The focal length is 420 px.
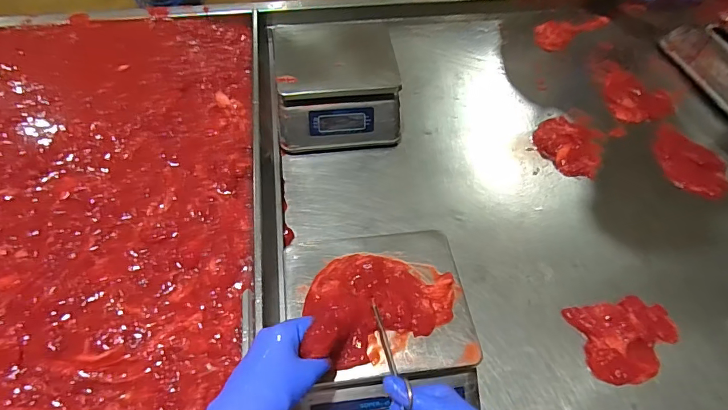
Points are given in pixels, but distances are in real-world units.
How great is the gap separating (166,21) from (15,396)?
0.797 metres

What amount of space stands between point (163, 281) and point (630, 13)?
1.251m

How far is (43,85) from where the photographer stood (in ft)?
2.702

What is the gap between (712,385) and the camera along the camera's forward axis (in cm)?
60.2

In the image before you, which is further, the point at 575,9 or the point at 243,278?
the point at 575,9

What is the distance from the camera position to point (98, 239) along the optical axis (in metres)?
0.626

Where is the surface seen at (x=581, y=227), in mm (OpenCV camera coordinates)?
(381, 41, 746)

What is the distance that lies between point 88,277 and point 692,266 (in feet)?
3.110

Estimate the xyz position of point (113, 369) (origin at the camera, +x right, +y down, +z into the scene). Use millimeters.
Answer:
(-340, 222, 542)

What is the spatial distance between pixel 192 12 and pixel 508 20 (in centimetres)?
75.9

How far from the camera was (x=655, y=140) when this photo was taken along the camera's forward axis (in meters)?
0.876

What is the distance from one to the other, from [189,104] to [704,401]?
96.8cm

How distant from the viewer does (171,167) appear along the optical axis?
71.1 centimetres

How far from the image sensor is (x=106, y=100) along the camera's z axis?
80.6 centimetres

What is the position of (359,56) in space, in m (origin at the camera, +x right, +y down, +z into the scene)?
(-0.011, -0.278, 0.796)

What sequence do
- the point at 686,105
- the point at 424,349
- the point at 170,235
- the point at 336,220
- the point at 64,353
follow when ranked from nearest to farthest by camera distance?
the point at 424,349 < the point at 64,353 < the point at 170,235 < the point at 336,220 < the point at 686,105

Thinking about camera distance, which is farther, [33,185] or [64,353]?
[33,185]

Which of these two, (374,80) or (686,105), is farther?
(686,105)

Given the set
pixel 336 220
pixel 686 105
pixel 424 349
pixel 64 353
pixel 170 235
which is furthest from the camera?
pixel 686 105

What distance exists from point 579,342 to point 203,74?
835 millimetres

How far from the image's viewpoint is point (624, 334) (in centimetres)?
60.8

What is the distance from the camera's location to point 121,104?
800mm

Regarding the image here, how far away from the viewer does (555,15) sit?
3.593 feet
